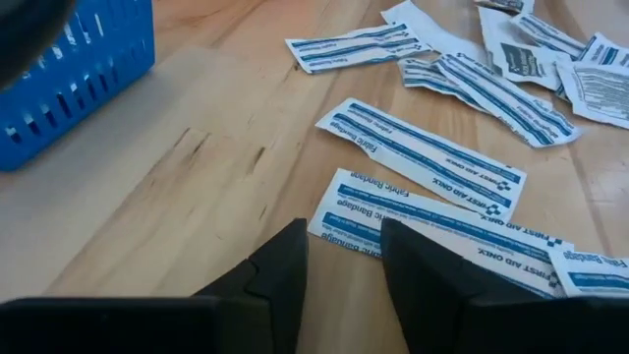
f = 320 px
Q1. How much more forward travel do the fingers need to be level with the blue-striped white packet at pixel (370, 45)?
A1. 12.6 centimeters forward.

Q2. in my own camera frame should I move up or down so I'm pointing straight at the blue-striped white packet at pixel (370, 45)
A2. Up, toward the blue-striped white packet at pixel (370, 45).

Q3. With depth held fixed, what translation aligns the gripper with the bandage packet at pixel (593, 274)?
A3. About 8.6 centimeters right and 1.3 centimeters down.

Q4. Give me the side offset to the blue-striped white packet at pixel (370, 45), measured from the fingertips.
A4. Roughly 2.4 centimeters right.

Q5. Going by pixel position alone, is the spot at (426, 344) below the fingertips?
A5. Yes.

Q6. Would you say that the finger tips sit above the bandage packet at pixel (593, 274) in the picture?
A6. Yes.

